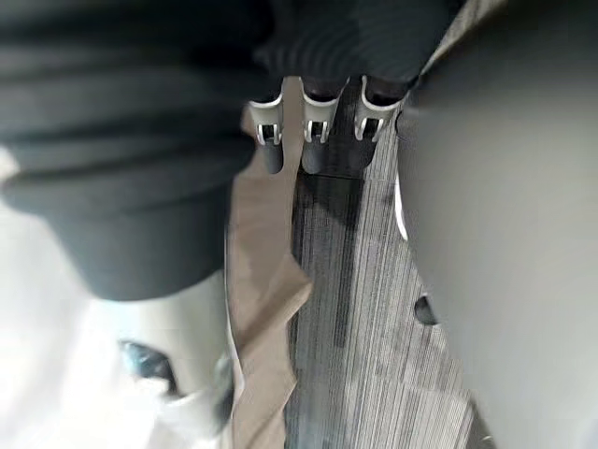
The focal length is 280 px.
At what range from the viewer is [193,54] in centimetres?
4.8

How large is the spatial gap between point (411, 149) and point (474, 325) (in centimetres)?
5.4

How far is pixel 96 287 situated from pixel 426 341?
829 millimetres

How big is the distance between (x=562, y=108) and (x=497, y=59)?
19 mm

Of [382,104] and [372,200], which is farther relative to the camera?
[372,200]

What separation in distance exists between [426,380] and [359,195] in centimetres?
53.8

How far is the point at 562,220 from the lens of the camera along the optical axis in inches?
1.92

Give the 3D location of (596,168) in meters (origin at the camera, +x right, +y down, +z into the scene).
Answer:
(0.048, -0.011, 0.044)

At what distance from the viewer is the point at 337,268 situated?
0.747 m

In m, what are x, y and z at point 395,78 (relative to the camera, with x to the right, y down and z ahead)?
(0.028, -0.043, 0.077)

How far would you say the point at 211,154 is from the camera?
0.191 feet

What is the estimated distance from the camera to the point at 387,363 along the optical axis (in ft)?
2.585

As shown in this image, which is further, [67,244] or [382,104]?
[382,104]

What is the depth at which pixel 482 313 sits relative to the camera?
0.065 meters

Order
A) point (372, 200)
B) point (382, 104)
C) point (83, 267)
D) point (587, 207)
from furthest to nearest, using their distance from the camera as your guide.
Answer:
point (372, 200), point (382, 104), point (83, 267), point (587, 207)

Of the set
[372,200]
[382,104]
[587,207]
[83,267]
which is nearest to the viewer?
[587,207]

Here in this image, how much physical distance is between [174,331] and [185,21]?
0.078 m

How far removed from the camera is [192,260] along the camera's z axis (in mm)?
71

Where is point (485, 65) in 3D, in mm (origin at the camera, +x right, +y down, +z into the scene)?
(43, -38, 62)

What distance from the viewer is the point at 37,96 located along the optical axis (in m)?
0.045

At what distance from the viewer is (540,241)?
0.052m

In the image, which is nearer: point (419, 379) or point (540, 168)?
point (540, 168)
